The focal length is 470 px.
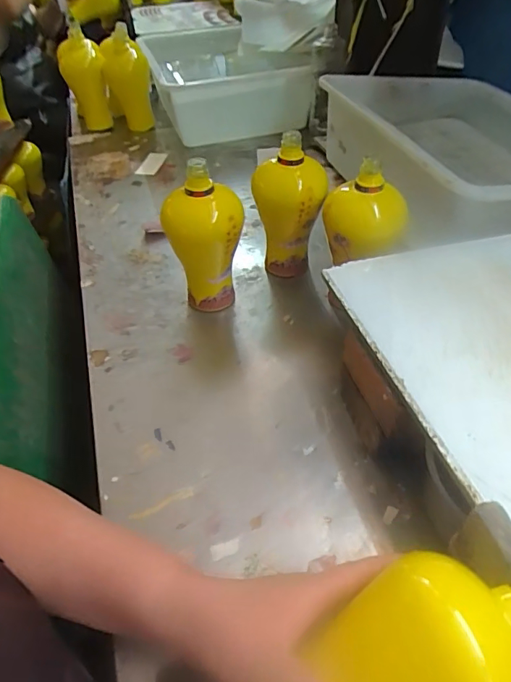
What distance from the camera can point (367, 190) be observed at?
581 mm

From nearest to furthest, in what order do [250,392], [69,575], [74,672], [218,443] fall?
[74,672]
[69,575]
[218,443]
[250,392]

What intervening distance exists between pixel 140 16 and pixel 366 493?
3.959ft

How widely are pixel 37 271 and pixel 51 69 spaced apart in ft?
2.580

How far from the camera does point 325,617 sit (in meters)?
0.280

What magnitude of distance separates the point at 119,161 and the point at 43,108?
1.892ft

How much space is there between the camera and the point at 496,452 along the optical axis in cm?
37.6

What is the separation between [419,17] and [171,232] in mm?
737

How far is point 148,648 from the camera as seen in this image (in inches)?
15.48

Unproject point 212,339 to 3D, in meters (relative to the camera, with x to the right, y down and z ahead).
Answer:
(-0.061, -0.002, 0.660)

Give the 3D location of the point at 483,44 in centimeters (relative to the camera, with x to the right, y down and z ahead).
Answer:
(49.1, -63.9, 101.0)

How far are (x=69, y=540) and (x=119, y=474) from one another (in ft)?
0.505

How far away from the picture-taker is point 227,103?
38.69 inches

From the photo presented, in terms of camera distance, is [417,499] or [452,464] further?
[417,499]

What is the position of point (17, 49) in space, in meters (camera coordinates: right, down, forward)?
(-0.638, -0.780, 1.254)

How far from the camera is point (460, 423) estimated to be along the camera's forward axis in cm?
39.8

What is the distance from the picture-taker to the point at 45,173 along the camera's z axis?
1.435 metres

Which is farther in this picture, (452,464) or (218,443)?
(218,443)

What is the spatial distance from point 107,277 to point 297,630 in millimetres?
589

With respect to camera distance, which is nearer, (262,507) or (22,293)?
(262,507)

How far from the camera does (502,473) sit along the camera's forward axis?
14.28 inches

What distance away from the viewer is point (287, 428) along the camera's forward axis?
1.789 ft

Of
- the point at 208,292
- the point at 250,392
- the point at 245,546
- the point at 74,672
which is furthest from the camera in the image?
the point at 208,292
